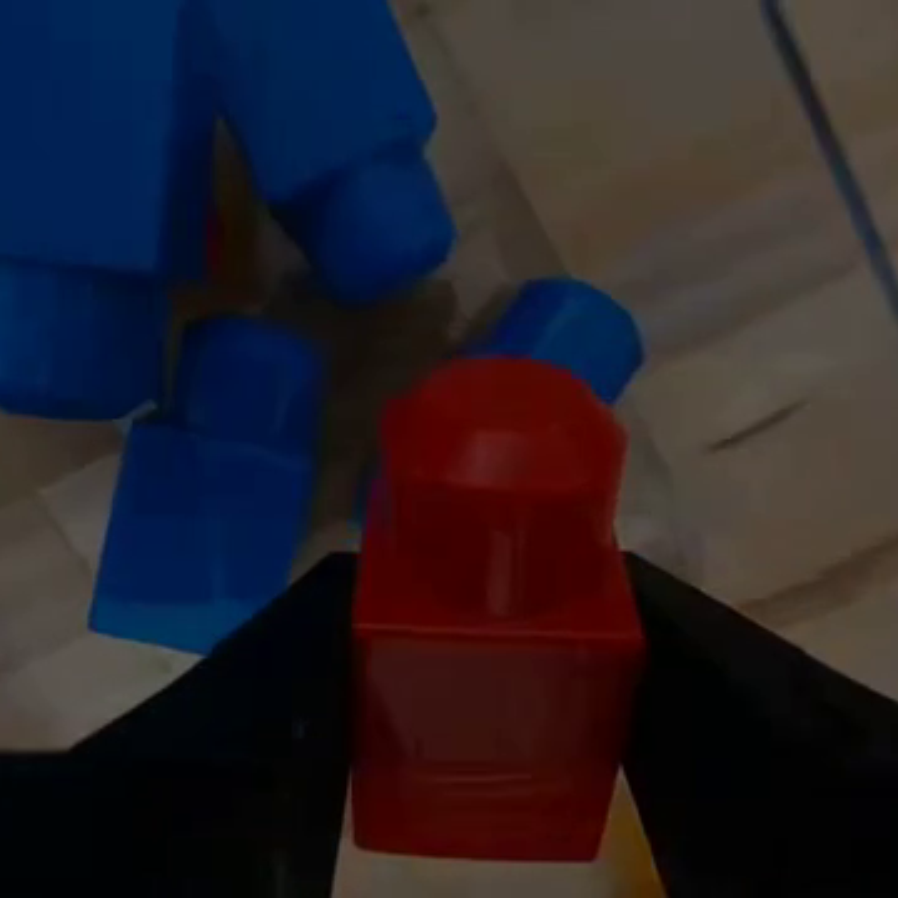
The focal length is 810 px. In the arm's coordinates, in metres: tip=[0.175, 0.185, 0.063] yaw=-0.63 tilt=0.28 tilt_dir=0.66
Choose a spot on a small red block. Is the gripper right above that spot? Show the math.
Small red block: at (492, 627)
Going straight down, the gripper lands at: (491, 597)
Offset right in the image ≈ -0.005 m
Offset up in the image ≈ 0.003 m
Image right, in the arm's axes = (cos(yaw), sin(yaw)) = (cos(-0.63), sin(-0.63)) = (0.808, -0.589)
Image up, in the arm's axes = (-sin(yaw), cos(yaw)) = (0.589, 0.808)
Move = offset right * image right + offset up * image up = -0.005 * (0.808, -0.589) + 0.003 * (0.589, 0.808) = (-0.002, 0.005) m
Goal = tip + move = (0.175, 0.185) + (-0.002, 0.005) = (0.173, 0.190) m
Distance to move = sqrt((-0.002)^2 + 0.005^2) = 0.005 m
Lined up (within 0.02 m)? 0.005 < 0.02, so yes
